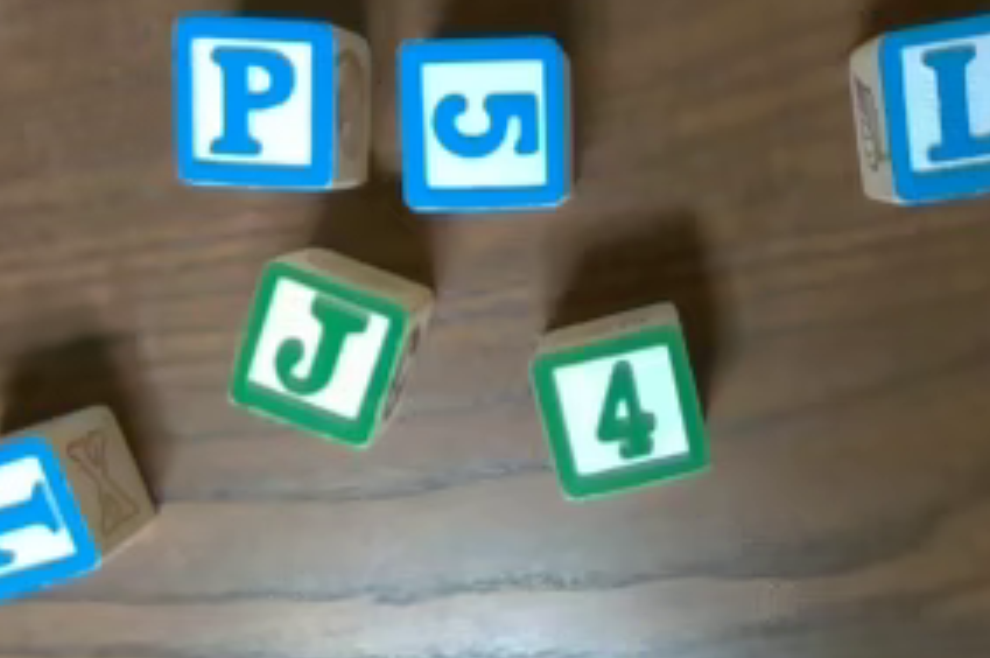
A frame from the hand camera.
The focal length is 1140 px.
[request] A vertical line starts at the photo's centre and slides sideways. To cross the green-edged cube at (341, 316) before reaching a side edge, which way should it slide, right or left?
A) right
B) left
[reply] B) left
[request] Sweeping sideways from the photo's centre, which direction gets you to the green-edged cube at (341, 316) before you hit the edge, left or right?
A) left
B) right
[reply] A) left
